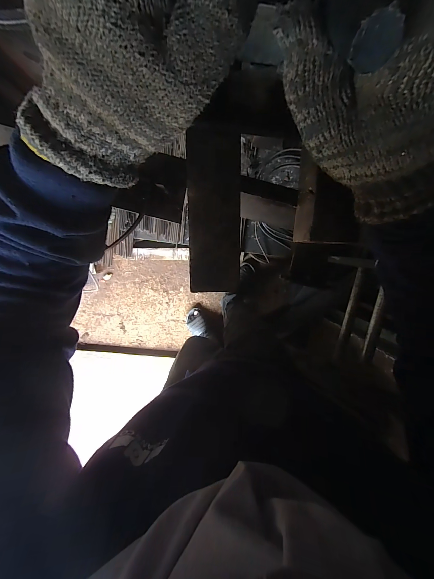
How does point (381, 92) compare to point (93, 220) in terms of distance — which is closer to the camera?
point (381, 92)

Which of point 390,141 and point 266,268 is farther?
point 266,268

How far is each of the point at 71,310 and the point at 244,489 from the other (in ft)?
0.680

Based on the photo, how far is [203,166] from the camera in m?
0.221

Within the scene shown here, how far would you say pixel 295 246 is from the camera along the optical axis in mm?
839

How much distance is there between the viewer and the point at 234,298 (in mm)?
1107

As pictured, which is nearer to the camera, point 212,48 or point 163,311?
point 212,48

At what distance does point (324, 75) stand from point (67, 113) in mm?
129

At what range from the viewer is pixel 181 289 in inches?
49.18

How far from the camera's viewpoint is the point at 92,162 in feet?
0.472

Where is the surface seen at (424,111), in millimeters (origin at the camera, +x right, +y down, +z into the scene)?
(95, -82, 116)

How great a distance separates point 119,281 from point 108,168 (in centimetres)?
114.8

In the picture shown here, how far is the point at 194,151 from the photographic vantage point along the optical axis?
22.0 centimetres

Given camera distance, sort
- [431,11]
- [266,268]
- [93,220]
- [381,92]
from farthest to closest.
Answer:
[266,268] > [93,220] > [381,92] > [431,11]

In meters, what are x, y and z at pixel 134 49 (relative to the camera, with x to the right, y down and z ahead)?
(-0.035, -0.102, 0.107)

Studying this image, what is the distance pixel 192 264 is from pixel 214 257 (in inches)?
0.86

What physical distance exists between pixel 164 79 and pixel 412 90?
111 millimetres

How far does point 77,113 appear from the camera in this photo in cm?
12.9

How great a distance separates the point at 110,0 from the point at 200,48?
0.122 feet

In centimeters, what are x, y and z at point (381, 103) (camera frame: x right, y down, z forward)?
(7.7, -8.7, 11.8)

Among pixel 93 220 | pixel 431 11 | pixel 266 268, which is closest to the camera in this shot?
pixel 431 11

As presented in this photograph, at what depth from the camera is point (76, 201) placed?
0.161 meters

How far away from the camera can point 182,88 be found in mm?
120
